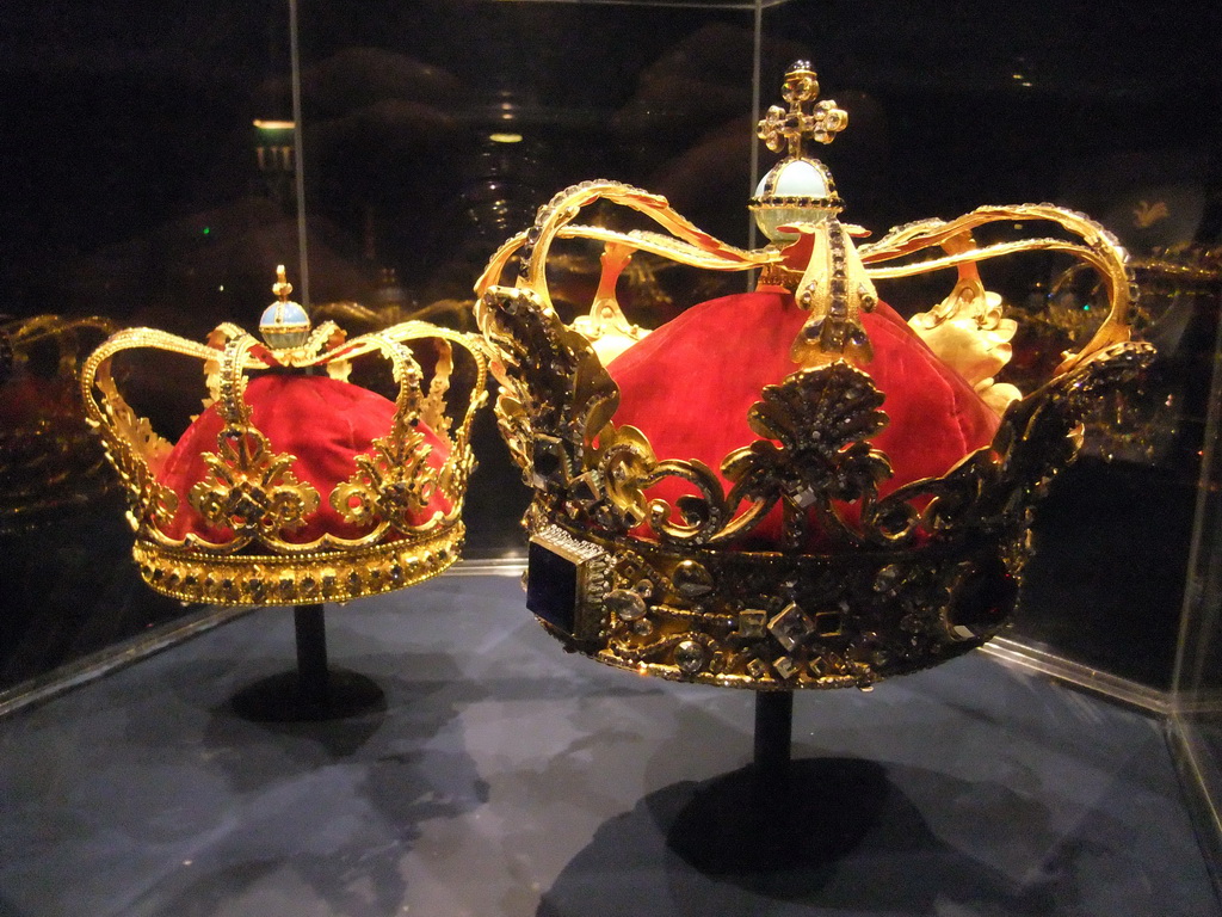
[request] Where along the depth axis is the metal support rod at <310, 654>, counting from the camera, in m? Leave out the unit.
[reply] 0.577
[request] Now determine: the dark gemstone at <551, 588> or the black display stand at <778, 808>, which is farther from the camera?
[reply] black display stand
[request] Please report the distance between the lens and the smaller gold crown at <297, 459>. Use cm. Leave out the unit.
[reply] 53.5
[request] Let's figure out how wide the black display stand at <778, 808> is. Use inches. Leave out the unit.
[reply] 3.4
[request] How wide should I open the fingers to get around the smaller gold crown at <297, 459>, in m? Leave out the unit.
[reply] 0.151
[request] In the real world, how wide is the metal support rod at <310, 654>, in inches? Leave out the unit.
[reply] 0.5
